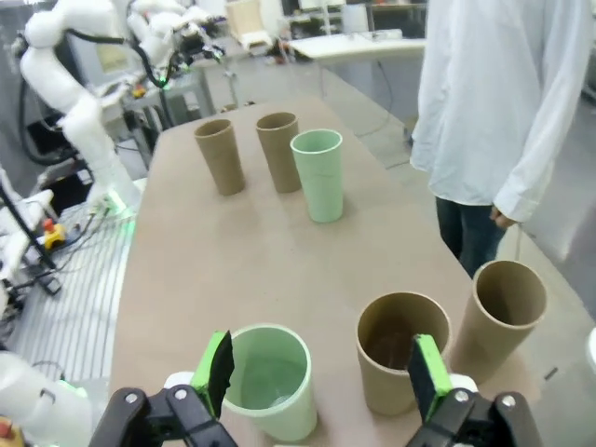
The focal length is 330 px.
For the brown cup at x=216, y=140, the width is 7.1 cm.
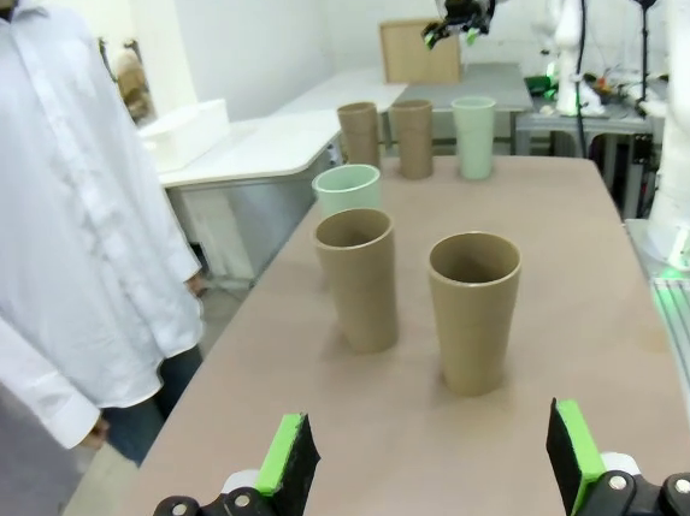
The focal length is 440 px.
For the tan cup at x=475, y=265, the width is 7.2 cm.
